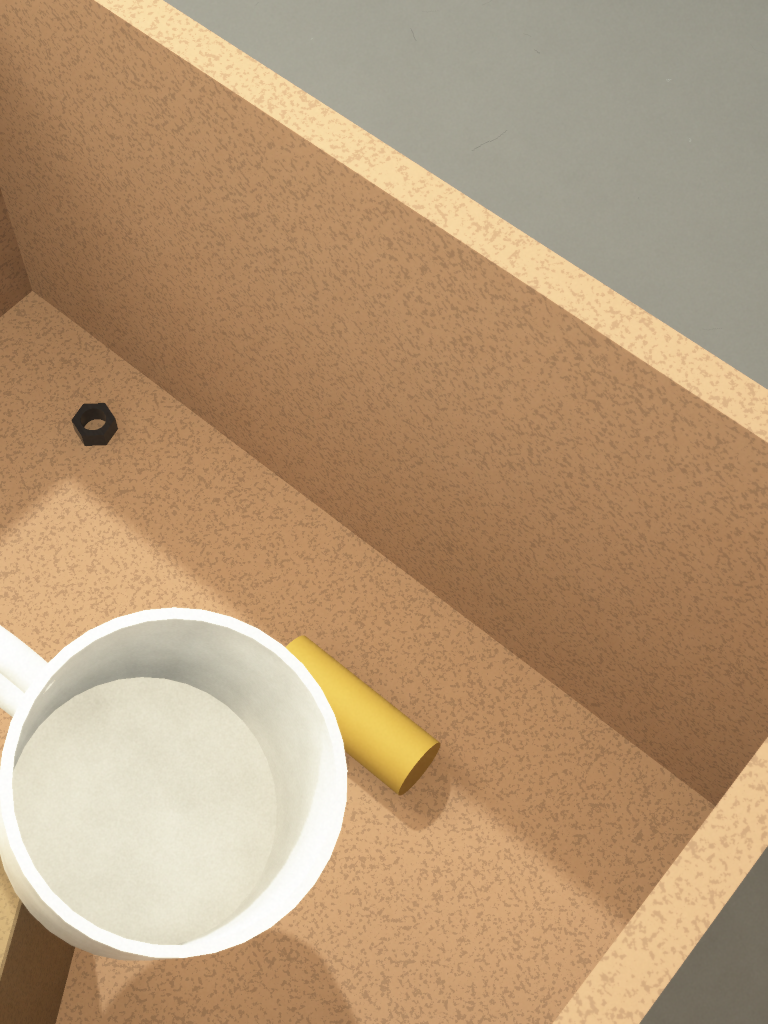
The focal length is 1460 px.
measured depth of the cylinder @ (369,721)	53.7 cm
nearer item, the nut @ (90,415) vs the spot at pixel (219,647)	the spot at pixel (219,647)
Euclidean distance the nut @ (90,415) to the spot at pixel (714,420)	32.3 cm
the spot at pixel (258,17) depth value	75.1 cm
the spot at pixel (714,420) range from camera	38.0 cm
